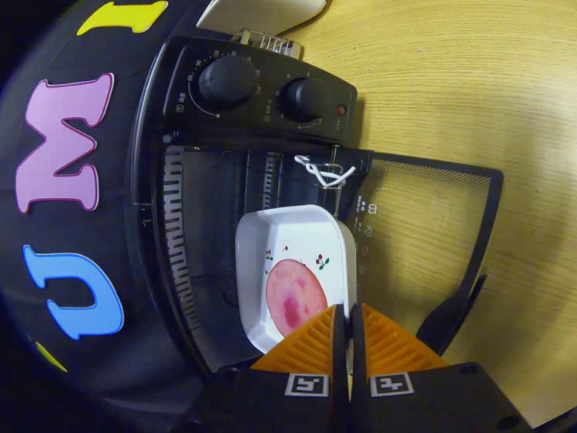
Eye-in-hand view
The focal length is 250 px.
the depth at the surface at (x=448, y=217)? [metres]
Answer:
I'd say 0.177 metres.
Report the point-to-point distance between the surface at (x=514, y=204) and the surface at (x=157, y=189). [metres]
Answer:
The distance is about 0.249 metres.
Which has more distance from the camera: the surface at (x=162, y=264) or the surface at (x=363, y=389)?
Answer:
That would be the surface at (x=162, y=264).
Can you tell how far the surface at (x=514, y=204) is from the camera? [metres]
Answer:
Roughly 0.130 metres.
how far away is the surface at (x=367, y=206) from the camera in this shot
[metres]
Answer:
Around 0.243 metres.
